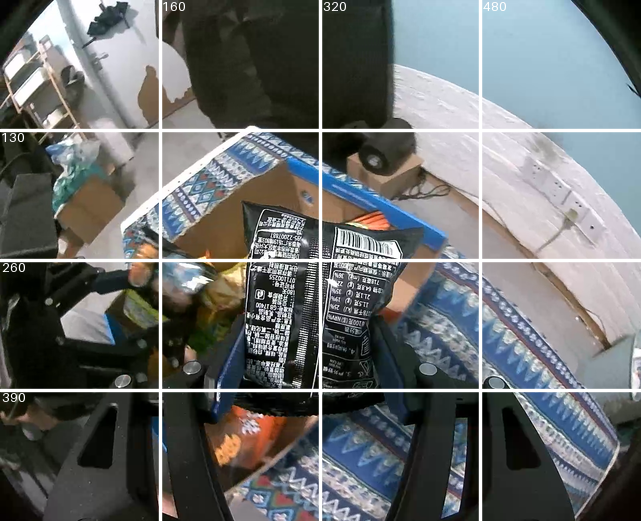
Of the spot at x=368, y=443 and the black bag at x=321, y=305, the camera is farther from the spot at x=368, y=443.
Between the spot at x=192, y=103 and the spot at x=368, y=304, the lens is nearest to the spot at x=368, y=304.
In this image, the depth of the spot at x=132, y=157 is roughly 55.9 inches.
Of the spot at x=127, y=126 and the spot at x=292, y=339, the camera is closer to the spot at x=292, y=339.
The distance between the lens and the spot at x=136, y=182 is 48.0 inches.
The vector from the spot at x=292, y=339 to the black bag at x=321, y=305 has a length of 0.7 inches.
